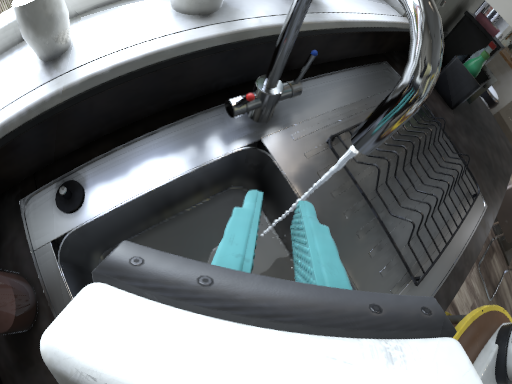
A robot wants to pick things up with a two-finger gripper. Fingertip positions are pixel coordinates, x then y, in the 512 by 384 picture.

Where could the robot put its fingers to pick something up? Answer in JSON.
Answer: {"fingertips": [[56, 215], [83, 177]]}

